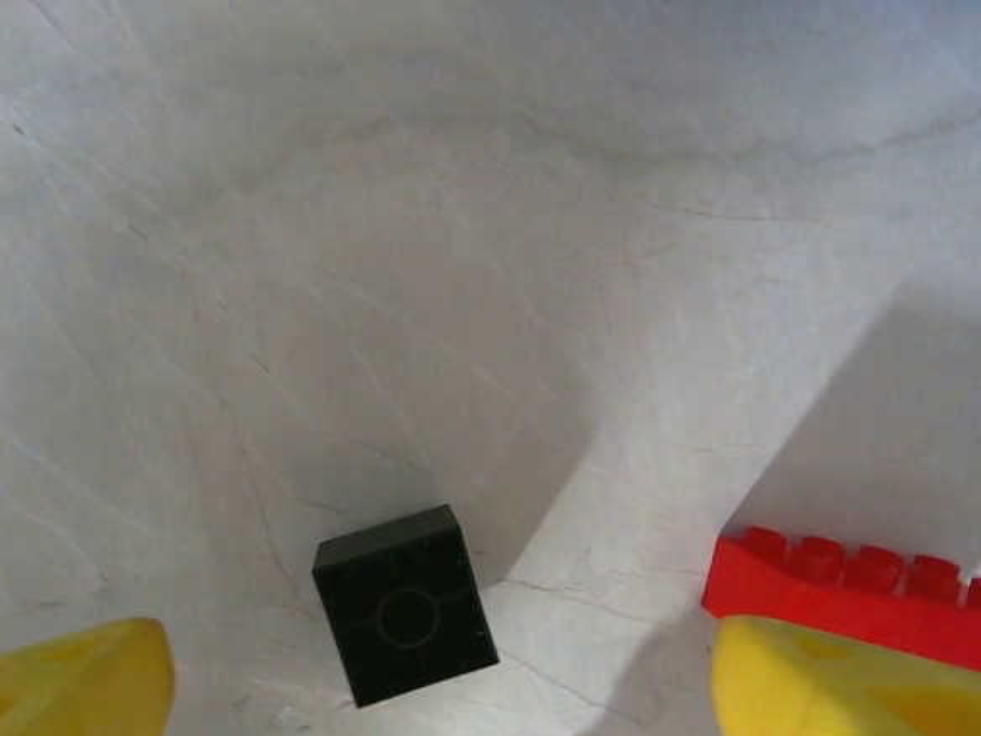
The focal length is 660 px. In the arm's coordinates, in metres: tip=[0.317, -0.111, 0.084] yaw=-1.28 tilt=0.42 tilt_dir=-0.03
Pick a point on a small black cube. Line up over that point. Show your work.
Small black cube: pixel (405, 602)
Spot straight below the gripper: (408, 563)
Offset right in the image ≈ 0.000 m
Offset up in the image ≈ -0.008 m
Image right, in the arm's axes = (cos(yaw), sin(yaw)) = (cos(-1.28), sin(-1.28)) = (0.287, -0.958)
Image up, in the arm's axes = (-sin(yaw), cos(yaw)) = (0.958, 0.287)
Move = offset right × image right + offset up × image up = 0.000 × (0.287, -0.958) + (-0.008) × (0.958, 0.287) = (-0.008, -0.002) m
New position = tip + move = (0.317, -0.111) + (-0.008, -0.002) = (0.309, -0.113) m
Distance to move = √((-0.008)² + (-0.002)²) = 0.008 m
Lined up before the move (within 0.02 m)? 0.008 < 0.02, so yes
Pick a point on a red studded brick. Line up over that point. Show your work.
Red studded brick: pixel (839, 577)
Spot straight below the gripper: (408, 563)
Offset right in the image ≈ 0.094 m
Offset up in the image ≈ -0.007 m
Image right, in the arm's axes = (cos(yaw), sin(yaw)) = (cos(-1.28), sin(-1.28)) = (0.287, -0.958)
Image up, in the arm's axes = (-sin(yaw), cos(yaw)) = (0.958, 0.287)
Move = offset right × image right + offset up × image up = 0.094 × (0.287, -0.958) + (-0.007) × (0.958, 0.287) = (0.020, -0.092) m
New position = tip + move = (0.317, -0.111) + (0.020, -0.092) = (0.337, -0.203) m
Distance to move = √(0.020² + (-0.092)²) = 0.094 m
Lined up before the move (within 0.02 m)? 0.094 ≥ 0.02, so no
